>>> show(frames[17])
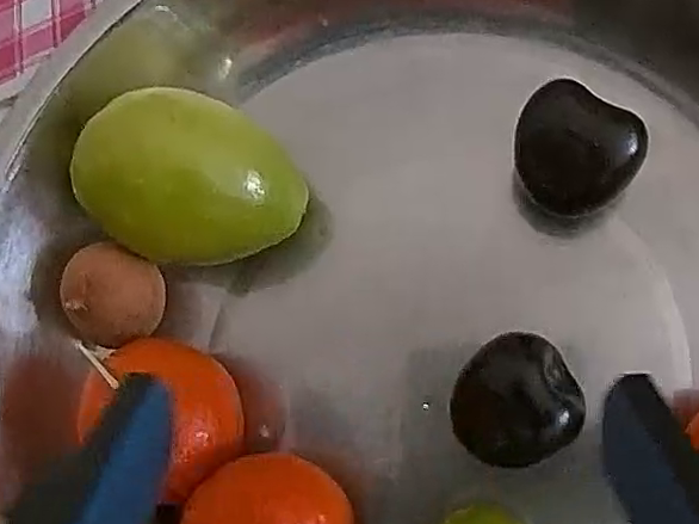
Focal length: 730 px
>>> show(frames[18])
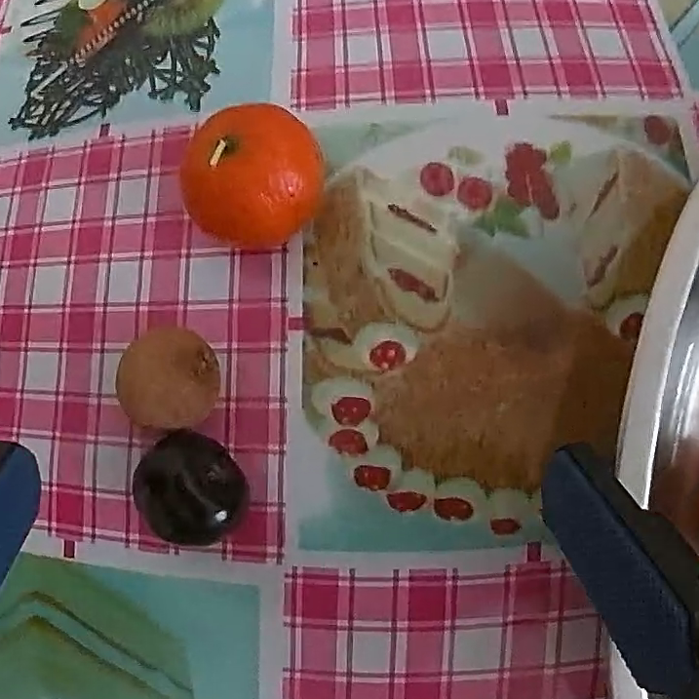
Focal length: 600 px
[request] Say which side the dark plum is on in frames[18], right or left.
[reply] Left.
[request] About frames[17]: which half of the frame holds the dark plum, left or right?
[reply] Right.
